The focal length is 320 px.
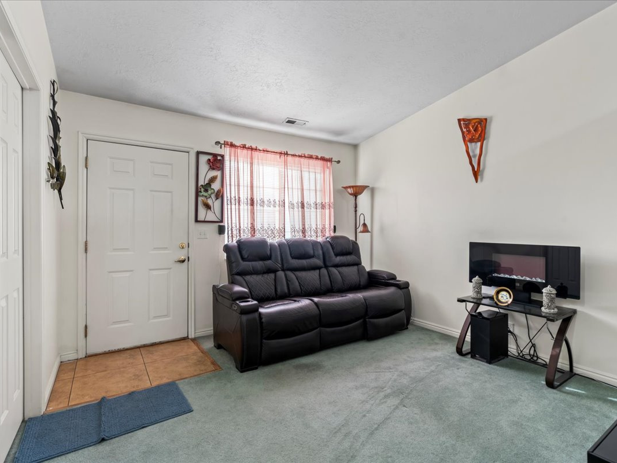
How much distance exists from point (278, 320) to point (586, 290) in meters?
2.53

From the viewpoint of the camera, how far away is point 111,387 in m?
2.53

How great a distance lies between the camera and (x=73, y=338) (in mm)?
3101

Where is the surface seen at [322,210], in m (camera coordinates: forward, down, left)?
(4.57, -0.30, -0.21)

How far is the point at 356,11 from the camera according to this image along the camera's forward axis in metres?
2.19

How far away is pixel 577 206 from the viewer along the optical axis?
2.57m

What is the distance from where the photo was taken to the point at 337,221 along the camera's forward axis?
15.7 feet

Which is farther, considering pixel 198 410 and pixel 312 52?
pixel 312 52

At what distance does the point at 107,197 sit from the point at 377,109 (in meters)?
3.06

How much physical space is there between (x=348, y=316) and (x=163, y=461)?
1.96 m

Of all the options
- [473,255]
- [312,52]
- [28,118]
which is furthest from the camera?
[473,255]

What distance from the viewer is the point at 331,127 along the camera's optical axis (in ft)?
13.8

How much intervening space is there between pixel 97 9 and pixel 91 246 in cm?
204

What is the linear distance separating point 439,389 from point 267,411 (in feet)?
4.19

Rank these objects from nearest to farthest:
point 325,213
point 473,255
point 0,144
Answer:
point 0,144
point 473,255
point 325,213

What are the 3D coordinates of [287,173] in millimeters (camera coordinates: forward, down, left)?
(4299, -774, 272)

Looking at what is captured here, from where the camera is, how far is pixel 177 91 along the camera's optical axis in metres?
3.16

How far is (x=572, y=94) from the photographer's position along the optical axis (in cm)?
258

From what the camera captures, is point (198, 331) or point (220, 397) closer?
point (220, 397)

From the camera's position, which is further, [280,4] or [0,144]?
[280,4]

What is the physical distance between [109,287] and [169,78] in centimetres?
209

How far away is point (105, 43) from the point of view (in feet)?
8.06

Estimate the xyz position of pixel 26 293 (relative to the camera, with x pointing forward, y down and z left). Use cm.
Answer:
(202, 38, 173)
